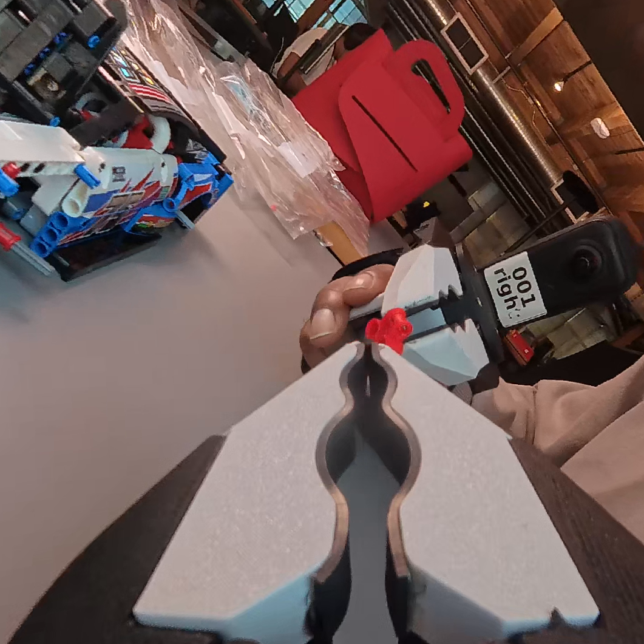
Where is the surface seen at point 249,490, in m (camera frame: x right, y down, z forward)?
(-0.012, 0.030, 0.082)

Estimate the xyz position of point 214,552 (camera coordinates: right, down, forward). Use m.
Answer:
(-0.016, 0.035, 0.070)

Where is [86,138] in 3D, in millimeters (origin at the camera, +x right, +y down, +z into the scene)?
(-92, -69, 221)

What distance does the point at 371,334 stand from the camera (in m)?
0.166

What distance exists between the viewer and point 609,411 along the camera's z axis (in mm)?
380

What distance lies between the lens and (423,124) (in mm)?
1032

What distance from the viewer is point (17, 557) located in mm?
127

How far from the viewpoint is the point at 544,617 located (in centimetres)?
5.7

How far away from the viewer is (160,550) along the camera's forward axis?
71 millimetres

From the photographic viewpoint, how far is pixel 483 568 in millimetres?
64

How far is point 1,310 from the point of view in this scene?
0.188 metres

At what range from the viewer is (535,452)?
0.282 ft
